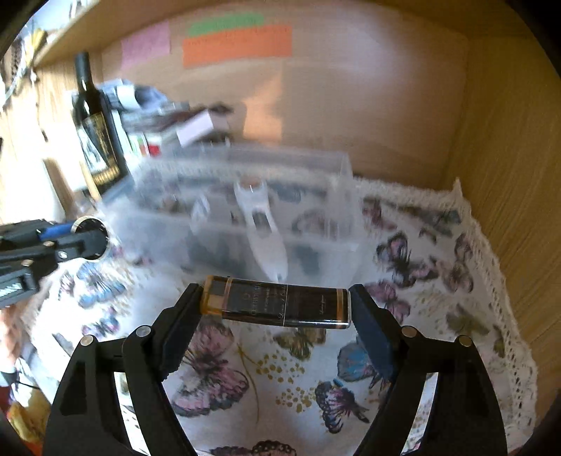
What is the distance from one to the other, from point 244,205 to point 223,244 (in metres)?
0.08

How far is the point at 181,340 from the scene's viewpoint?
7.5cm

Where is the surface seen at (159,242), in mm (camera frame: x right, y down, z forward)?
(-109, 9, 184)

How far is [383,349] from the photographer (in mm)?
64

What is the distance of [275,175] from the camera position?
13.15 inches

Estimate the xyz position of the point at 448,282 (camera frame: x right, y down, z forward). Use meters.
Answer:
(0.196, 0.057, 0.183)

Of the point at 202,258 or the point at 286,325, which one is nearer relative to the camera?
the point at 286,325

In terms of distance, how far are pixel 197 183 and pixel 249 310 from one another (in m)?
0.28

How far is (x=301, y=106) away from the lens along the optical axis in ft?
1.05

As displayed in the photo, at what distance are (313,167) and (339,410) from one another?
258 millimetres

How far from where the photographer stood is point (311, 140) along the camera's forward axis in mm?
356

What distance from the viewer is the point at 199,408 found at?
11.0 cm

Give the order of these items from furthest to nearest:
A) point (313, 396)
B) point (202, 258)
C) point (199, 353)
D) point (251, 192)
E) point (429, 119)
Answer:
point (429, 119)
point (251, 192)
point (202, 258)
point (199, 353)
point (313, 396)

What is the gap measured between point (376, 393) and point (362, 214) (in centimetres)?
21.6

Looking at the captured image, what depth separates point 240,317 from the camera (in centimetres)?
10.1

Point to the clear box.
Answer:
[347, 175]

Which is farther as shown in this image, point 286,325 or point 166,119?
point 166,119

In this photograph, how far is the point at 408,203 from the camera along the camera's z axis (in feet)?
0.95
